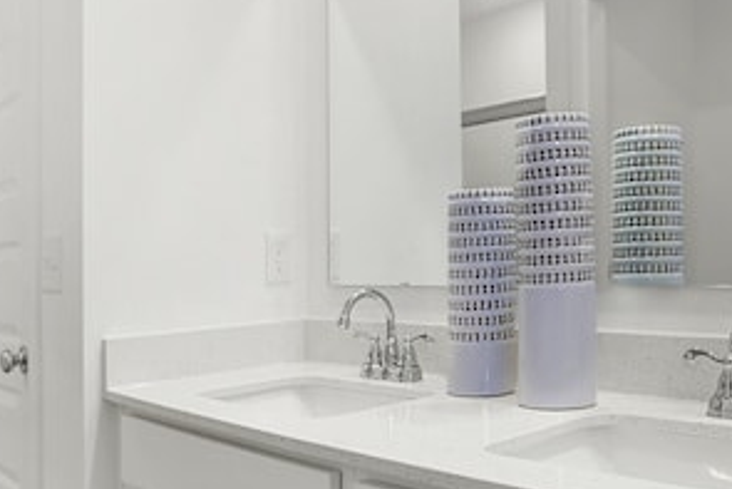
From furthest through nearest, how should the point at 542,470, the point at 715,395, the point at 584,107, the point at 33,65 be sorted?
the point at 33,65 > the point at 584,107 > the point at 715,395 > the point at 542,470

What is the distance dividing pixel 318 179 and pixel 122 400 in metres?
0.74

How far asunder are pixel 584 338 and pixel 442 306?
0.45 m

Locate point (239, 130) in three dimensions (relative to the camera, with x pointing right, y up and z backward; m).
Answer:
(-0.30, 0.27, -1.96)

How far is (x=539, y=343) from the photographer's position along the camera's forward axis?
56.9 inches

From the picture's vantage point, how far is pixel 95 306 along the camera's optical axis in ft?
5.57

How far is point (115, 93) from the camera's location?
1.74 meters

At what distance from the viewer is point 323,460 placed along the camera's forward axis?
1220 mm

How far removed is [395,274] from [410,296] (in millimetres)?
60

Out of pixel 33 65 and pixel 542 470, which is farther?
pixel 33 65

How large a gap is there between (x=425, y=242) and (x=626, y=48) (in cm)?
57

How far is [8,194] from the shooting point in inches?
83.9

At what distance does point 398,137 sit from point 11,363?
108cm

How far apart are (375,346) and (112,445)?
0.59 metres

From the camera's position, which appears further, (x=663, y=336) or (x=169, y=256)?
(x=169, y=256)

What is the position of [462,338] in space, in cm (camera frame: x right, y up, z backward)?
(18, -17, -159)

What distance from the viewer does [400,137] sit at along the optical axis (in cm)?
191

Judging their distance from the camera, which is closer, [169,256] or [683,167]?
[683,167]

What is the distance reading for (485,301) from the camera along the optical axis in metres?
1.58

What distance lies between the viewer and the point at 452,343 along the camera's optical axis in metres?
1.61

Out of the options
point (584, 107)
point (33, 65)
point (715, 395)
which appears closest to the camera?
point (715, 395)

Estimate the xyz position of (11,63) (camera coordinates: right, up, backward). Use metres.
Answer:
(-0.93, 0.47, -2.11)

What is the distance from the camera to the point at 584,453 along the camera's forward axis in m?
1.36
